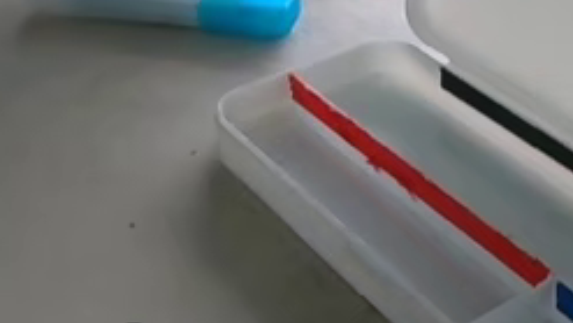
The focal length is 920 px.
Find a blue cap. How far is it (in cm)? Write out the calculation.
Position in the image: (256, 12)
Endpoints: (198, 11), (300, 11)
Apparent span = 300 − 198 = 102 px
True span ≈ 4.2 cm
Distance = focal length × true span / apparent span = 920 × 4.2 / 102 = 37.9 cm
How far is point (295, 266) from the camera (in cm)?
28.1
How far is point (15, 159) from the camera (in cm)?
31.9
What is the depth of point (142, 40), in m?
0.377
